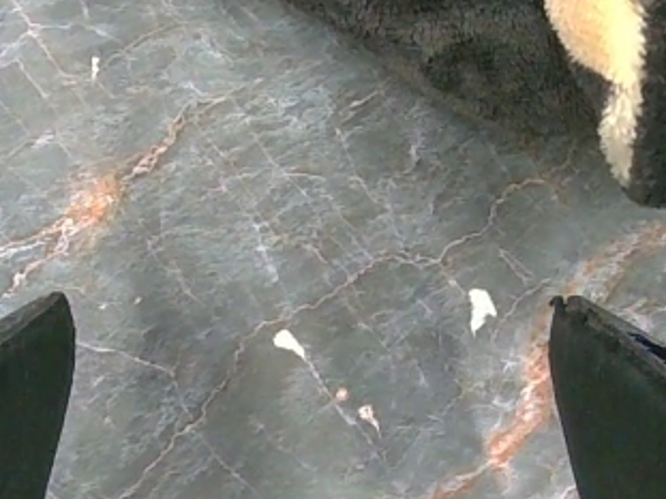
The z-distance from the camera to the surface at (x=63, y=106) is 20.5 cm.
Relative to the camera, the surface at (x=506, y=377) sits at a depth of 19.9 cm.
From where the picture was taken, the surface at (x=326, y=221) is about 20.6 cm away.
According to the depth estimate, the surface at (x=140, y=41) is 21.4 cm from the camera.
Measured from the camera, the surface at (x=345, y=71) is 22.0 cm away.
